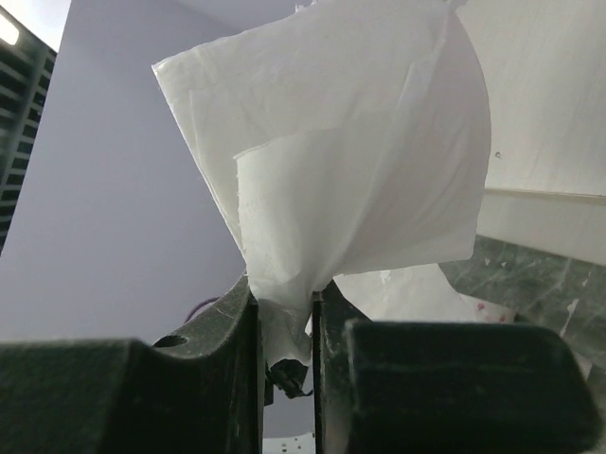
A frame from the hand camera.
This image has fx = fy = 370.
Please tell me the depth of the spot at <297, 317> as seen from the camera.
4in

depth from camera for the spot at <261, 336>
4in

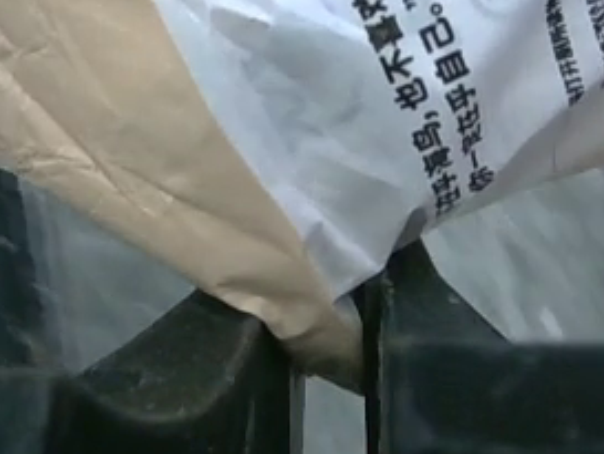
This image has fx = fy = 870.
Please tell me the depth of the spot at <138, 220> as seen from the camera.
3in

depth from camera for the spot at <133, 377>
3in

